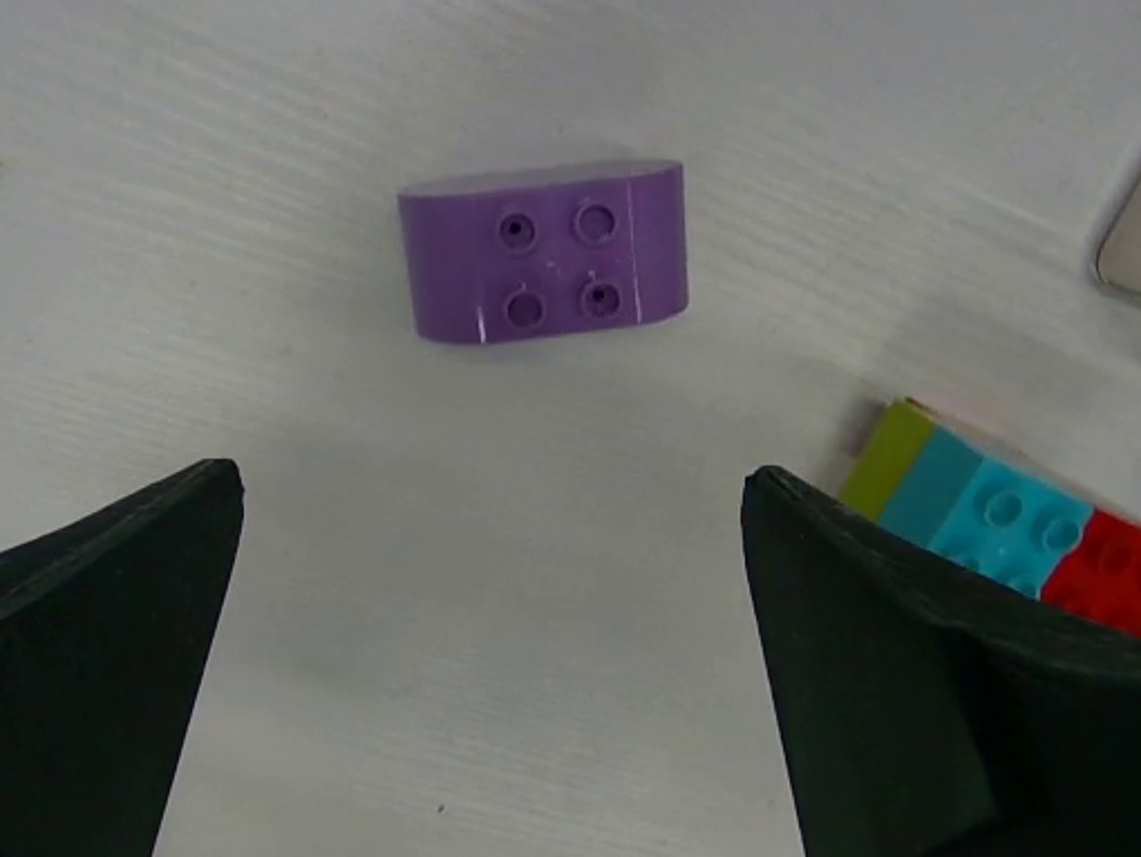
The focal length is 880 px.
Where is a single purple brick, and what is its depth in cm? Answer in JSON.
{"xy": [544, 251], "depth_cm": 17.6}
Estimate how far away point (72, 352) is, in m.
0.213
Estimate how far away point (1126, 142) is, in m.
0.223
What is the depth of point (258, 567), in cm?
23.6
